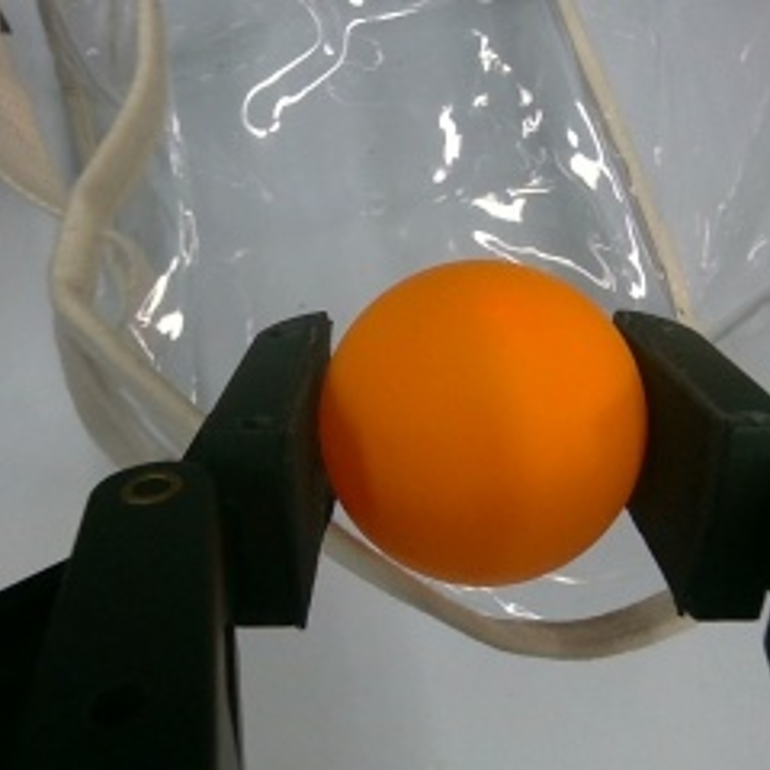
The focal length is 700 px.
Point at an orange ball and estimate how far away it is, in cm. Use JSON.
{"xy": [482, 402], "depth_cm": 8.4}
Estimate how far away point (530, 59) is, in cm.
33.8
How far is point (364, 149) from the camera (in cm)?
33.1
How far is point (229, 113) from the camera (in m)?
0.335
